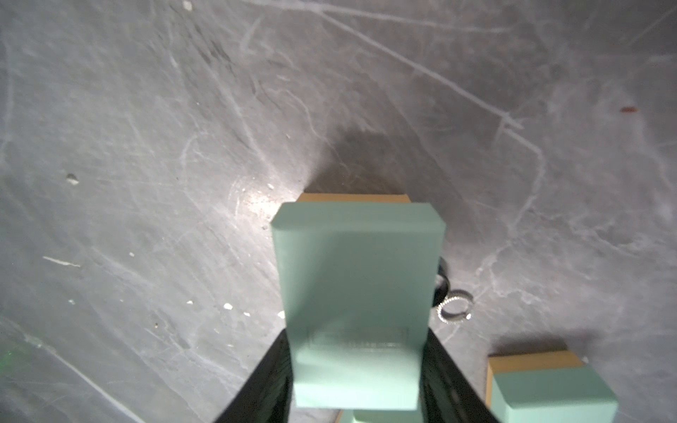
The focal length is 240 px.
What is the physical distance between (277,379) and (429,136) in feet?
0.325

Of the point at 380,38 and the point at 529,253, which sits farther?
the point at 529,253

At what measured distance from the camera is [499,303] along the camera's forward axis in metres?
0.128

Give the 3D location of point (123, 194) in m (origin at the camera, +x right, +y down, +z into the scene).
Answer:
(-0.106, -0.006, 0.112)

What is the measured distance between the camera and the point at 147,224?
118 mm

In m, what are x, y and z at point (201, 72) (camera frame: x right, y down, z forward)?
(-0.057, -0.048, 0.092)

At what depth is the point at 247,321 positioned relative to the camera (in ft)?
0.458

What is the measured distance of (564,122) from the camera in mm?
94

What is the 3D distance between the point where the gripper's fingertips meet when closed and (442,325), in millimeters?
67

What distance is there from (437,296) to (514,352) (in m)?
0.066

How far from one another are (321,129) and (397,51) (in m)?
0.038

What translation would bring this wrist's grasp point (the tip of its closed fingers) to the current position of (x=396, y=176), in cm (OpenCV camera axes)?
(2.0, -6.3, 0.9)

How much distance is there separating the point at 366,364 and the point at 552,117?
0.371ft

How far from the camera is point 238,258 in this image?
12.3 cm

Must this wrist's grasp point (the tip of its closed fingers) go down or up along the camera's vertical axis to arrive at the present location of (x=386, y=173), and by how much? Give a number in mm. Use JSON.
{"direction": "up", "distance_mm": 64}

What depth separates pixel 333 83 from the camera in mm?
91

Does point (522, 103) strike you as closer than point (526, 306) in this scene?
Yes

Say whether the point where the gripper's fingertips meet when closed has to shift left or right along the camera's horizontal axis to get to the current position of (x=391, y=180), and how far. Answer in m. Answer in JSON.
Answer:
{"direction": "right", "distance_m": 0.018}

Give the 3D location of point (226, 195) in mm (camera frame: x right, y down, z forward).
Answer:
(-56, -5, 110)

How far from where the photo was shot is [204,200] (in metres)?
0.112

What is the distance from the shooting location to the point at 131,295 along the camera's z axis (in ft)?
0.445

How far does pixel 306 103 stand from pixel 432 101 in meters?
0.049

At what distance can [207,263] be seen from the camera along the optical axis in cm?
12.5

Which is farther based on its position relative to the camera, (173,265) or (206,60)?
(173,265)

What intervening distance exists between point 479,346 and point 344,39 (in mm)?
164
